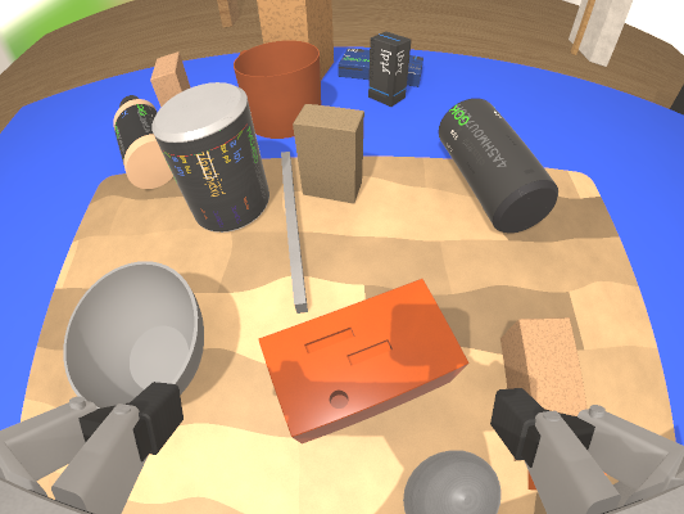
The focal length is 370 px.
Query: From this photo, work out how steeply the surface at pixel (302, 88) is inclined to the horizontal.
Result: 89°
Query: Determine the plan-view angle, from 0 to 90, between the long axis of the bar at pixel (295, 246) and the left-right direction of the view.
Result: 81°
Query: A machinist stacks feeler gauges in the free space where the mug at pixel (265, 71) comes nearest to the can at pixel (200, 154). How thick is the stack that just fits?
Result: 6 cm
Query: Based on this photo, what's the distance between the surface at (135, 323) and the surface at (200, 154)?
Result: 14 cm
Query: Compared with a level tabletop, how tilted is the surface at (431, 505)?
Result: 38°
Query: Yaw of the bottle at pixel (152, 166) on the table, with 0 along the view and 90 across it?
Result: 32°
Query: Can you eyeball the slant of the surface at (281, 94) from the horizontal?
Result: 89°
